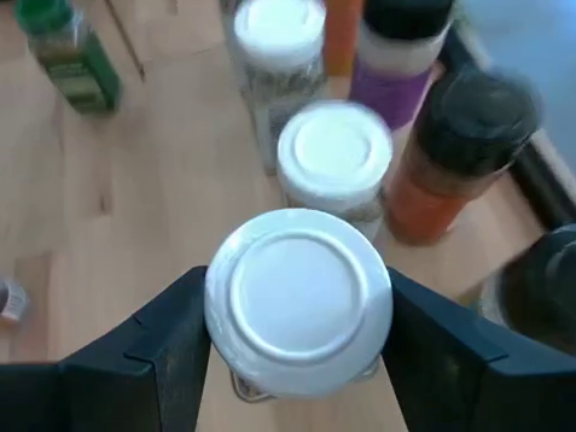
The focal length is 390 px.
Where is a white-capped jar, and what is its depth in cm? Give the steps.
Pixel: (298, 298)
Opposite edges: (293, 209), (303, 396)
Apparent size = √((303 - 293)² + (396 - 209)²) = 187 px
Actual size ≈ 4.4 cm
Distance from the camera = focal length · actual size / apparent size = 390 · 4.4 / 187 = 9.2 cm
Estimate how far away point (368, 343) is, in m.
0.09
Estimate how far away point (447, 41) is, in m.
0.36
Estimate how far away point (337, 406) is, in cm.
20.7
